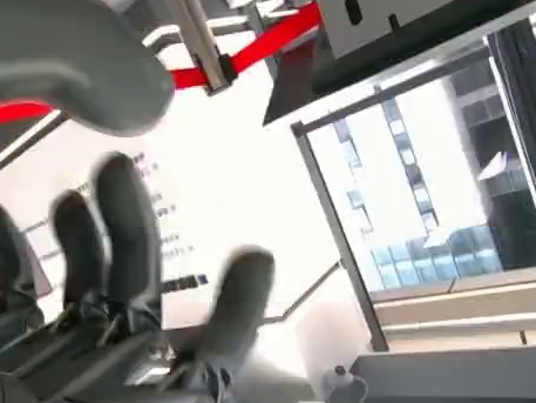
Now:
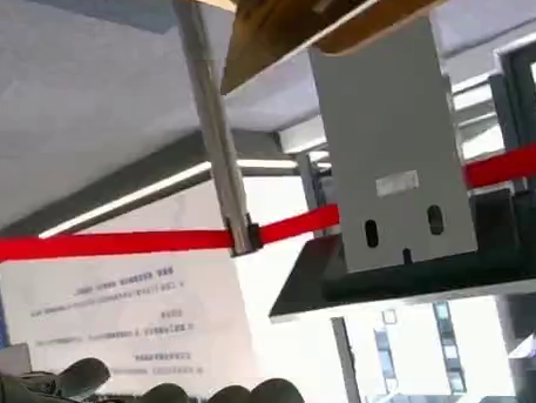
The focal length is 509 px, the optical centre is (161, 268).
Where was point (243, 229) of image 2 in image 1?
[214, 62]
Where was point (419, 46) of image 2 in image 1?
out of view
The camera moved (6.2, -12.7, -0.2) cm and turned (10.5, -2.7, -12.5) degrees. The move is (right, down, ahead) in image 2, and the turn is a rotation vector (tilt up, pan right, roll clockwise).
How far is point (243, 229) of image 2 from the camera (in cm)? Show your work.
In image 1: (214, 62)
Lens distortion: small
Corrected for the turn = (214, 62) rotated by (-10.5, 2.7, 12.5) degrees = (267, 180)
Shift in y = 180 - 229 = -49 px
Pixels from centre = 180 - 268 = -88 px
Depth = (focal length * move down - pixels from centre * move ahead) / shift = (509 * (-12.7) - (-88) * (-0.2)) / (-49) = (-6464.3 - 17.6) / (-49) = -6481.9 / (-49) = 132.3 cm
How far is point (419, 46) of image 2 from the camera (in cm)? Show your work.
In image 1: out of view, so can't triangulate
Depth ~ 82.6 cm
